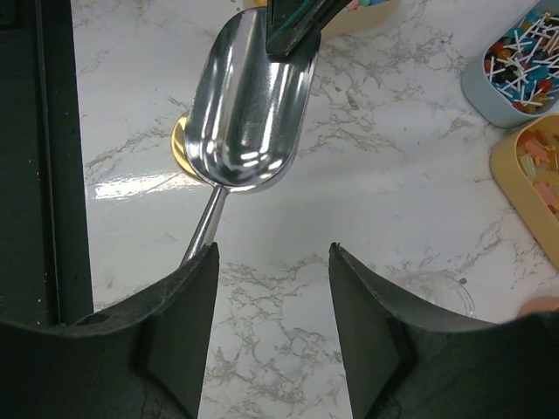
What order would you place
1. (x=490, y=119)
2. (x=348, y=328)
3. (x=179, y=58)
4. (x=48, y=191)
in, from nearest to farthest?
(x=348, y=328)
(x=48, y=191)
(x=179, y=58)
(x=490, y=119)

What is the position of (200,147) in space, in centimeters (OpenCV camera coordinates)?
(-4.0, -3.2, 17.7)

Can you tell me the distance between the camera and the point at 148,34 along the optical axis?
380 millimetres

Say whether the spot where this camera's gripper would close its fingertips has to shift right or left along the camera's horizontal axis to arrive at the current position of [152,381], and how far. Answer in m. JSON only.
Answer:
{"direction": "left", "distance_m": 0.025}

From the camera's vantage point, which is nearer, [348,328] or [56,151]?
[348,328]

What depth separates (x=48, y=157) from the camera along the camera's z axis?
34.4cm

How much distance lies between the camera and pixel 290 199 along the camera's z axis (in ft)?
1.21

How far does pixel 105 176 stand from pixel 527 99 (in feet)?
1.61

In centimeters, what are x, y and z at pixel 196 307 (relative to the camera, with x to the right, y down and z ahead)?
(-2.6, 3.2, 11.0)

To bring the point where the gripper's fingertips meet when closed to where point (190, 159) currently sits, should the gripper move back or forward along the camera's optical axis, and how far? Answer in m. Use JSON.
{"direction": "forward", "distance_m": 0.028}

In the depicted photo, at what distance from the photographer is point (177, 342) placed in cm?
9.1

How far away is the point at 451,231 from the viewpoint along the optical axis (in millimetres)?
387

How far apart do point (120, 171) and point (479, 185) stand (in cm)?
40.4

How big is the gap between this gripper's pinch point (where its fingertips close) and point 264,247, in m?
0.21

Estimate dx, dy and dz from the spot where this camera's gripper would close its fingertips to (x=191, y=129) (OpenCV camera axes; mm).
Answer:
(-44, -64, 32)

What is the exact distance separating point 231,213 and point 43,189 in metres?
0.19

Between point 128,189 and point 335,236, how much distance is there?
0.22 metres

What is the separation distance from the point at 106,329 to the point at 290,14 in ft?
0.59

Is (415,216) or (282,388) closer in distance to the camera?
(282,388)

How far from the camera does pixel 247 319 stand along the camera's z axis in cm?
34.1

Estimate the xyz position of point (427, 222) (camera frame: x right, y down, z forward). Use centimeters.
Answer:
(16.9, 1.3, 38.5)

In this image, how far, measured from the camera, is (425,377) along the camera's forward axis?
5.7cm

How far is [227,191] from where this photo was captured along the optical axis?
174mm

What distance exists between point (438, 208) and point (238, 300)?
24.7 cm

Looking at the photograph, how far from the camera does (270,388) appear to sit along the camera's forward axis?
13.09 inches

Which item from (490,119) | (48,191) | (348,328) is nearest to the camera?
(348,328)

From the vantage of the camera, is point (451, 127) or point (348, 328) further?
point (451, 127)
